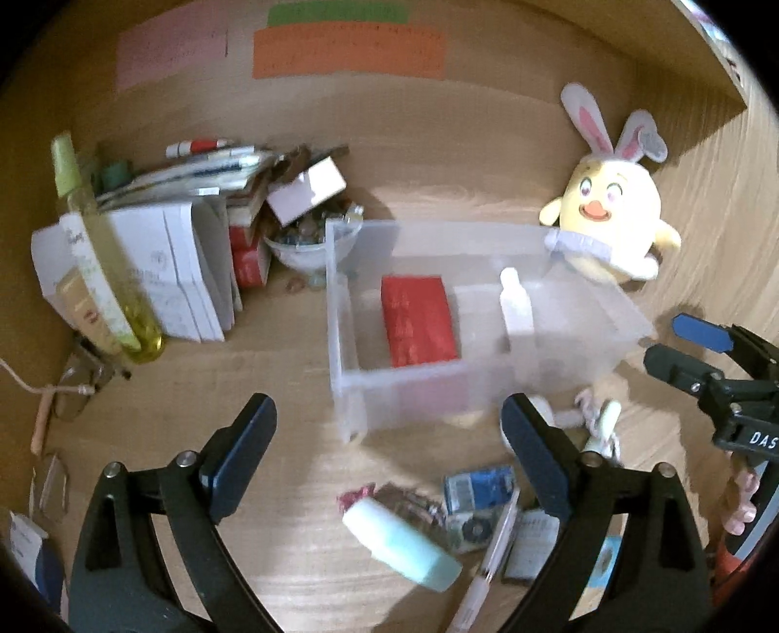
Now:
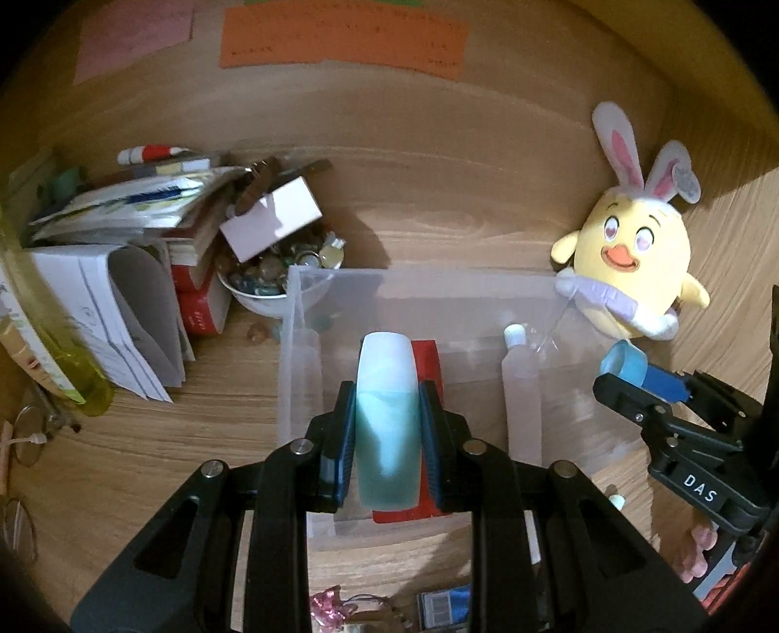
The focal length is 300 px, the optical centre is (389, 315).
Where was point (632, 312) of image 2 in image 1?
[608, 255]
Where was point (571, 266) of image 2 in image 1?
[557, 226]
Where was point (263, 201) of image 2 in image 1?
[301, 176]
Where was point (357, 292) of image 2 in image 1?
[379, 245]
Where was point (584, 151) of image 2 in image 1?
[556, 127]
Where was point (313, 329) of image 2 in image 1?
[344, 275]
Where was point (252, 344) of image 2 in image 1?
[291, 293]
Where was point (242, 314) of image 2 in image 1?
[280, 273]
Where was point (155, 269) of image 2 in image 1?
[218, 226]
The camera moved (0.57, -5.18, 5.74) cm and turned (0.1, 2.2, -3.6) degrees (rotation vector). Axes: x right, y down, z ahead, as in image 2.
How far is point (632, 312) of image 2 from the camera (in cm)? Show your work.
In image 1: (608, 255)
Lens distortion: too large to triangulate
Depth by eye ≈ 22.4 cm
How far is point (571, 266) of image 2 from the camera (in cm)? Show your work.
In image 1: (557, 226)
Lens distortion: too large to triangulate
Depth by eye ≈ 33.9 cm
